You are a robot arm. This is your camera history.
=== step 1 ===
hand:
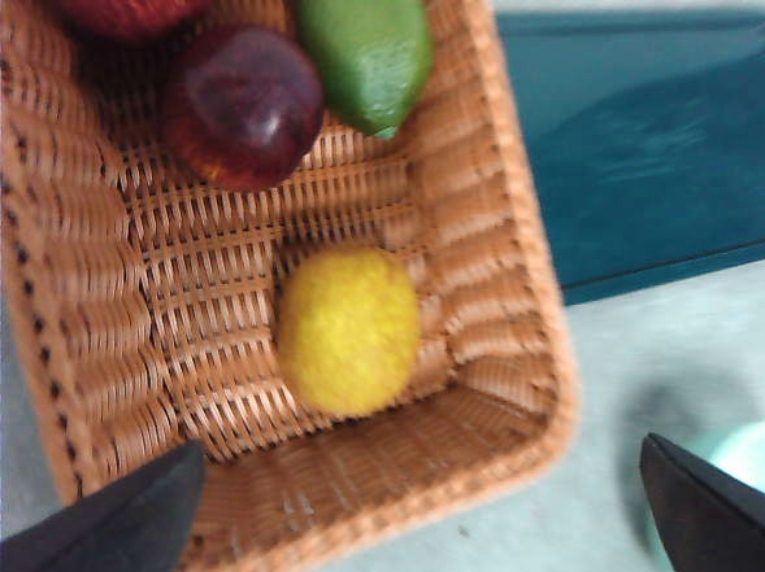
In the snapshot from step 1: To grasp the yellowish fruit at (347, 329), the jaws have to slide left.
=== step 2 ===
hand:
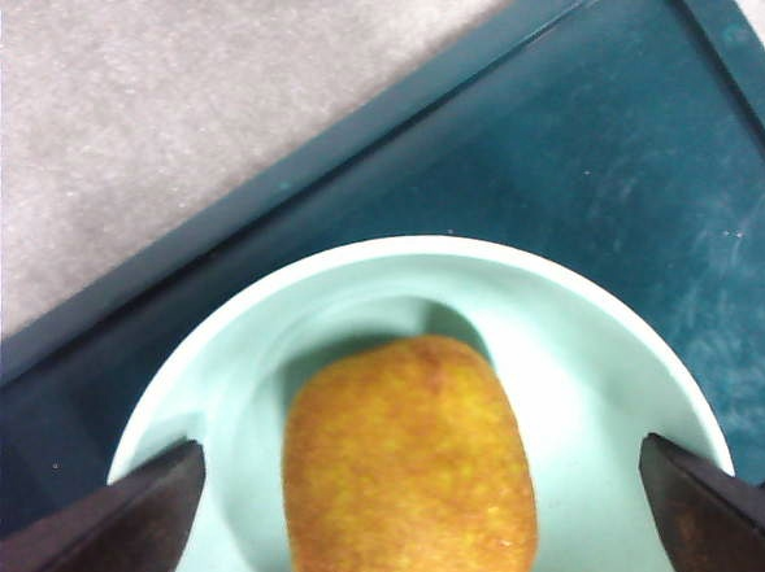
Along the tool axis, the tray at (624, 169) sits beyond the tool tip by 70 mm.
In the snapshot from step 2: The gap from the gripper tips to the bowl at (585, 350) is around 50 mm.
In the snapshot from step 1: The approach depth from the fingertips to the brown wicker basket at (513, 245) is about 143 mm.
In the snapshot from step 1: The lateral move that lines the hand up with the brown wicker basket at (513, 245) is 37 mm right.
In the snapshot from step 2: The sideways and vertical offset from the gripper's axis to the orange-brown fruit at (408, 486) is 5 mm left and 6 mm down.
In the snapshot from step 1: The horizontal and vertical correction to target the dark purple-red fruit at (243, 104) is 66 mm left and 66 mm up.
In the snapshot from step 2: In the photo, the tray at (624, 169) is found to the right of the gripper.
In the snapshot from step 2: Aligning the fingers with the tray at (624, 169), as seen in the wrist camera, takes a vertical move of 50 mm up.
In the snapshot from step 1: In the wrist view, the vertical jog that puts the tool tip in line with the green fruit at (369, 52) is 85 mm up.
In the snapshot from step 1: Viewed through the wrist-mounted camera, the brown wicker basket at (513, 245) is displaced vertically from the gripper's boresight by 9 mm up.
